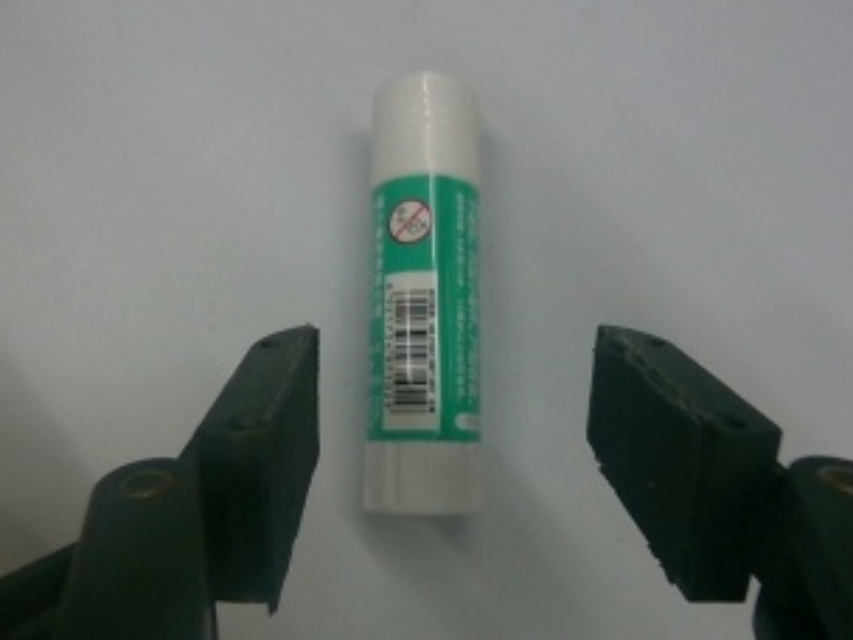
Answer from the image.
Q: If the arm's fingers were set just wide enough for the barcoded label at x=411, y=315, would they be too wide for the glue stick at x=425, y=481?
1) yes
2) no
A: 2
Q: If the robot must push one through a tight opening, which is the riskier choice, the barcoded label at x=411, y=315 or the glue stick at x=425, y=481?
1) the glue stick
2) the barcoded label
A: 1
